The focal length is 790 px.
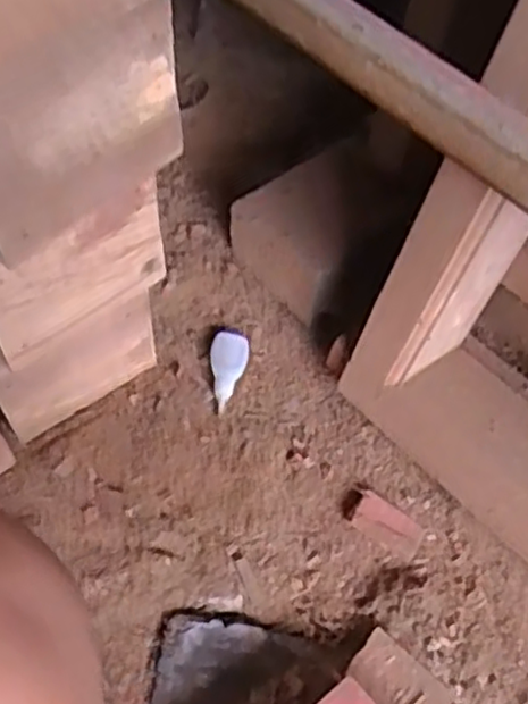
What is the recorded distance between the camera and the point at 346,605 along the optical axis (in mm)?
639

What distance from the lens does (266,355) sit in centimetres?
75.6

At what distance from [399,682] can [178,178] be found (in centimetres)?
53.9

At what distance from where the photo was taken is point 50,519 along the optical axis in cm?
67.2

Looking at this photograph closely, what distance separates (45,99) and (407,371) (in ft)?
1.182

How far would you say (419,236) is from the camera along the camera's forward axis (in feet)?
1.911

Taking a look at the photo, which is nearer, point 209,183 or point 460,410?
point 460,410

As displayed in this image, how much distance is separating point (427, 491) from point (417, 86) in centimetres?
34.7

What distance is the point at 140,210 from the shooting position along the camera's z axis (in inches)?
22.47

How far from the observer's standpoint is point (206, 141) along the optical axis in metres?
0.894

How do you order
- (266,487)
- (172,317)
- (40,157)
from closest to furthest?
(40,157) < (266,487) < (172,317)

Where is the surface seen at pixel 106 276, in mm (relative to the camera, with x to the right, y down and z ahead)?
(-119, -56, 600)

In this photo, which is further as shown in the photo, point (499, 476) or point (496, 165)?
point (499, 476)

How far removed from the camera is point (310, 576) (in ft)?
2.139

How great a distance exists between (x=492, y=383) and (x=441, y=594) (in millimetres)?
182

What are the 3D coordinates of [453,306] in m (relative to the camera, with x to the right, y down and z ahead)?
(0.141, -0.033, 0.609)

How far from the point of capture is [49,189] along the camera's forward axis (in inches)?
18.75

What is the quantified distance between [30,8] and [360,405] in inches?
16.53

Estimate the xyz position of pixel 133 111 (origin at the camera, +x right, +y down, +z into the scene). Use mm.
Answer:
(-78, -142, 486)

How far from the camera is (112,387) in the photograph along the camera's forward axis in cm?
73.3

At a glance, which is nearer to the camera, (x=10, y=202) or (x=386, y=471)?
(x=10, y=202)

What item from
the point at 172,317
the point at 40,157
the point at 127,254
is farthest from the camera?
the point at 172,317

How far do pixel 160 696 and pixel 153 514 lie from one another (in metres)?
0.153
